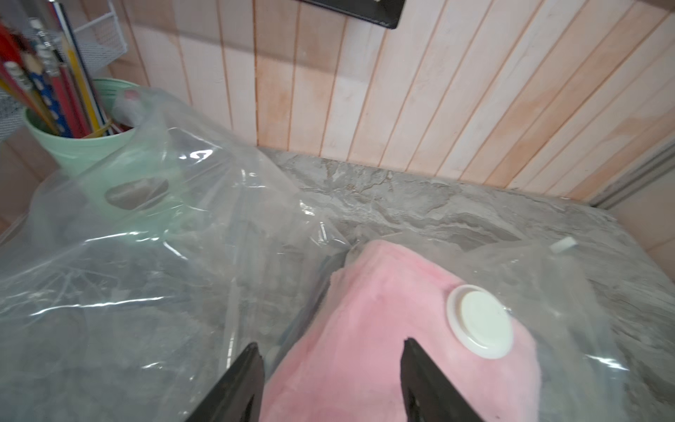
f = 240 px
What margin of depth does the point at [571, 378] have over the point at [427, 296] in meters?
Around 0.12 m, I think.
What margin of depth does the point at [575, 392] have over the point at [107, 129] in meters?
Around 0.07 m, I think.
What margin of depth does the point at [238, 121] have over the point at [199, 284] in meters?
Around 0.17 m, I think.
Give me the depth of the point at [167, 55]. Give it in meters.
About 0.38 m from the camera.
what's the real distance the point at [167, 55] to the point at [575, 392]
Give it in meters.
Straight line: 0.76 m.
